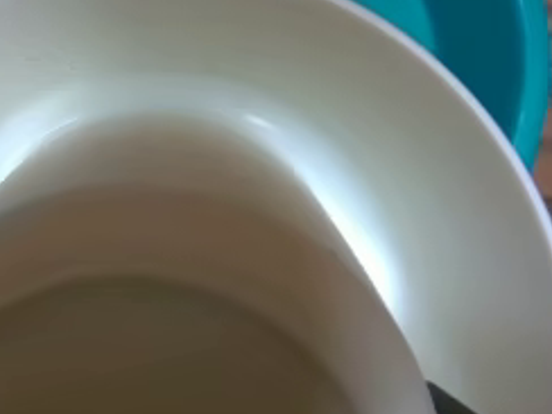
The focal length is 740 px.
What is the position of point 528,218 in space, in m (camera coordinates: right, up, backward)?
(0.033, -0.001, -0.106)

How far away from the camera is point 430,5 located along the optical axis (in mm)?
147

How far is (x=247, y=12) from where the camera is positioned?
0.103m

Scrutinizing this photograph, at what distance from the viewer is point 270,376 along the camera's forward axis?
2.56 inches

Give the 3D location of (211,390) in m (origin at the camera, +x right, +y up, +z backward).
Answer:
(-0.006, -0.016, -0.064)

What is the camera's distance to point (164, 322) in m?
0.063

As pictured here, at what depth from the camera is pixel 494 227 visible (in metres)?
0.109

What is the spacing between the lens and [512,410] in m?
0.112

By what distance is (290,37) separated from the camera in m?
0.105

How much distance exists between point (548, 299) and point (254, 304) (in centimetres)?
5.8

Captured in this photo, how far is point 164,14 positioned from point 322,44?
0.075 feet

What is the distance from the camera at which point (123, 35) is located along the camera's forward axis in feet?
0.346

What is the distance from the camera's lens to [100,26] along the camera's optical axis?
0.103m

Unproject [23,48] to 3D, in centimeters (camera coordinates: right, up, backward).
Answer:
(-3.7, 2.3, -10.2)

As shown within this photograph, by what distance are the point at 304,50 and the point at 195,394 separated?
5.8 centimetres

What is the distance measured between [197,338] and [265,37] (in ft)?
0.181
